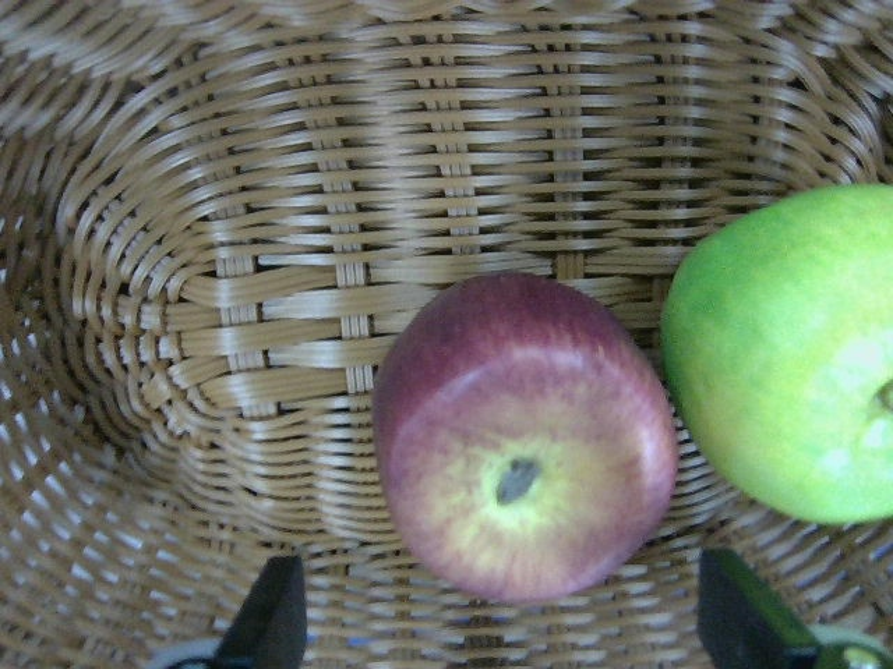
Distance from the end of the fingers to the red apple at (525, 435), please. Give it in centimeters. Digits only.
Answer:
4.2
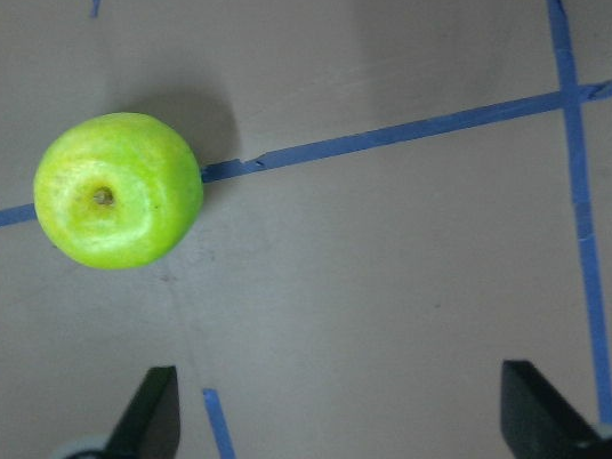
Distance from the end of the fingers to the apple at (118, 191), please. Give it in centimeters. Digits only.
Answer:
14.4
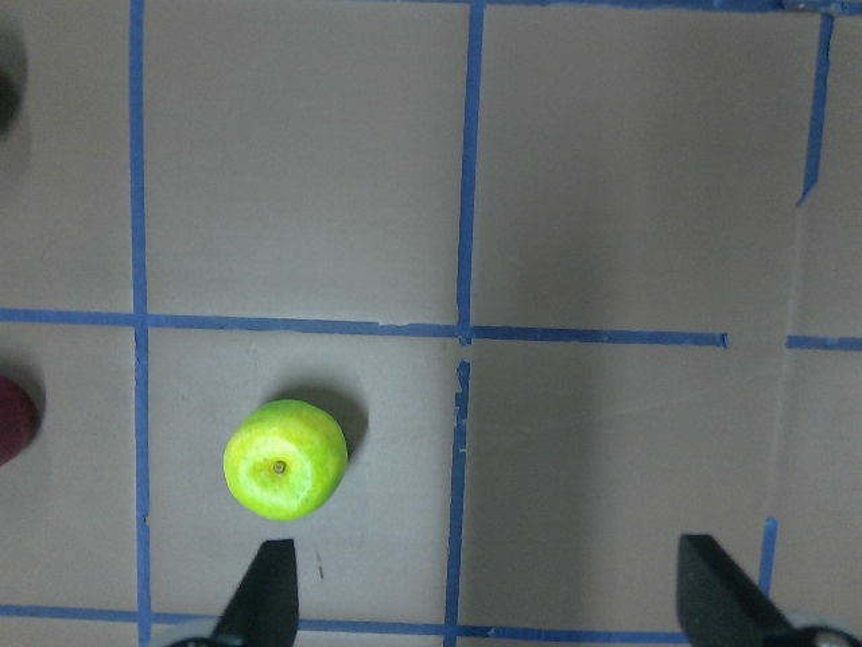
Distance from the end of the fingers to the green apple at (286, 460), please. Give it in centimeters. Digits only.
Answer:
27.2
